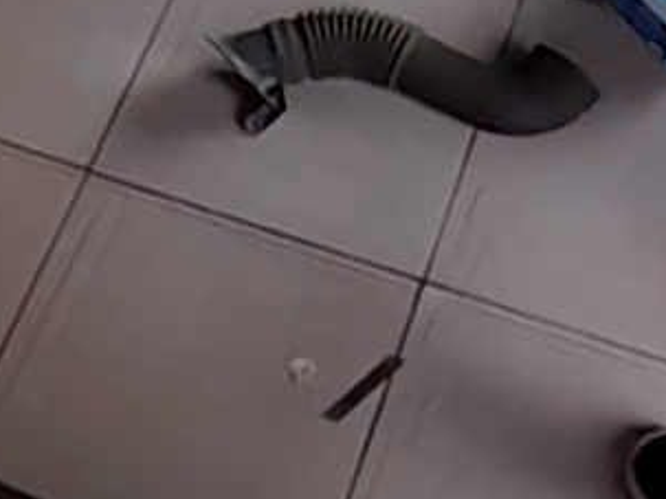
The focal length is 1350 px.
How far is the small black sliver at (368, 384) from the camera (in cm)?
142.4
